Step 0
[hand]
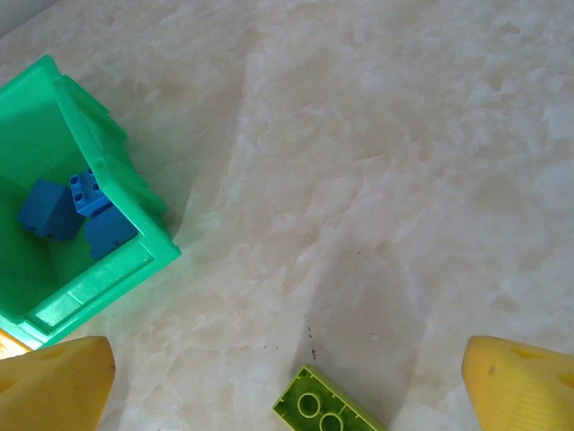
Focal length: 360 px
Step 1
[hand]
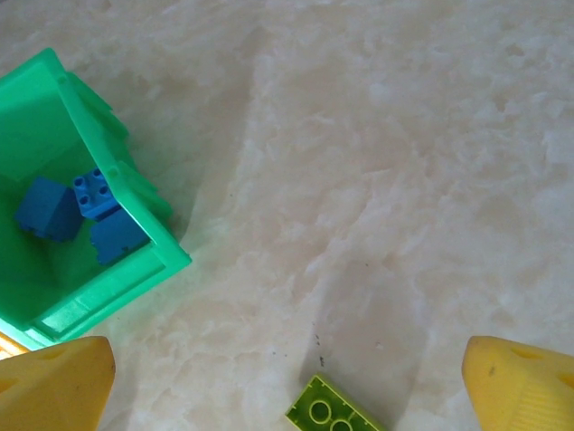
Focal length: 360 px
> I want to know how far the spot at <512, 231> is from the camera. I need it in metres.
0.244 m from the camera.
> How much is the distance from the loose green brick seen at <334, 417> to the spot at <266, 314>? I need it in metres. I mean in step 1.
The distance is about 0.079 m.
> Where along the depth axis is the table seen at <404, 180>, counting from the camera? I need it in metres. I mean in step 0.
Depth: 0.253 m.
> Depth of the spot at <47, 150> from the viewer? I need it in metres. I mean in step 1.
I'd say 0.313 m.
